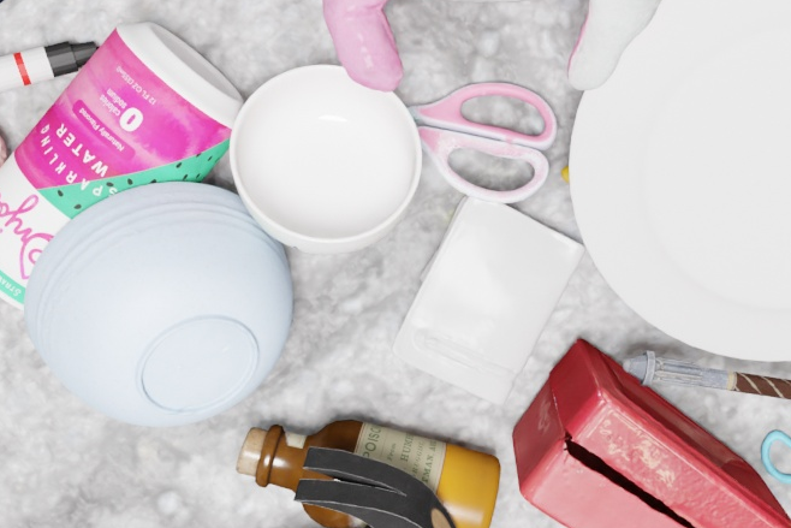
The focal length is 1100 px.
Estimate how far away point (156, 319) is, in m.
0.580
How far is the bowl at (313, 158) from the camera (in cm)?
62.2
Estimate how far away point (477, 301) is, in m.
0.661
